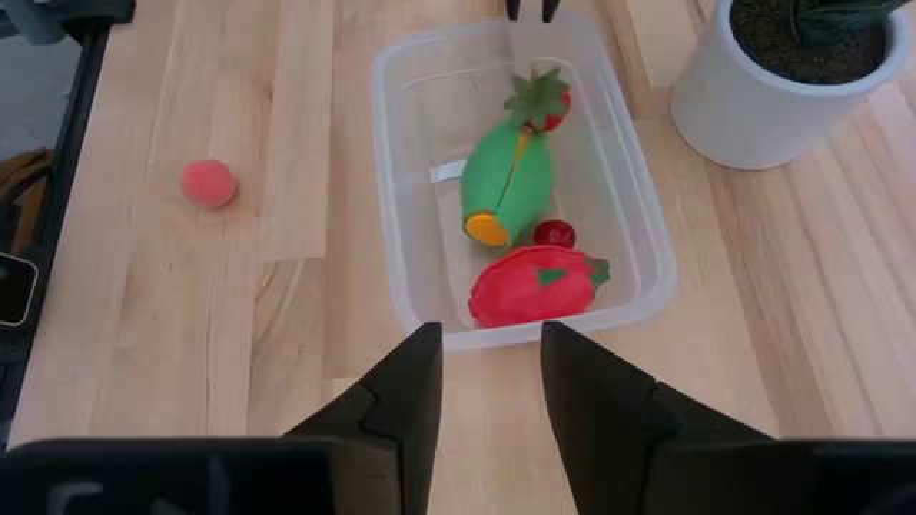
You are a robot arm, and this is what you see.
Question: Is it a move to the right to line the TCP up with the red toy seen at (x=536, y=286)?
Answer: yes

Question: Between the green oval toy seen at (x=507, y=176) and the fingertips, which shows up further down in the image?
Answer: the fingertips

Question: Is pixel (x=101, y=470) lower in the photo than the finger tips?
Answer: yes

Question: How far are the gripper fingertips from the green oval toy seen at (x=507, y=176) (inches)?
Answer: 6.4

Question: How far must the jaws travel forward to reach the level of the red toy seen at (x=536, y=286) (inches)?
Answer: 4.7

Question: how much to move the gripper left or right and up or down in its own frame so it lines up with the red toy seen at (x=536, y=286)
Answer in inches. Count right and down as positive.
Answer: 1.1, 1.5

